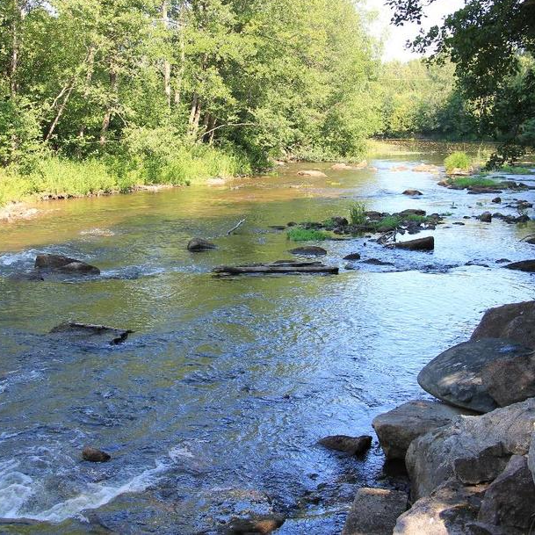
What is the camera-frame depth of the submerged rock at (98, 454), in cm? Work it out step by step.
Edges: (81, 453), (111, 458)
Actual span across the line of sight ≈ 29.8 cm
Span in pixels = √((111 − 81)² + (458 − 453)²) = 30 px
Focal length ≈ 700 px
Distance = focal length × actual span / span in pixels = 700 × 29.8 / 30 = 695.3 cm
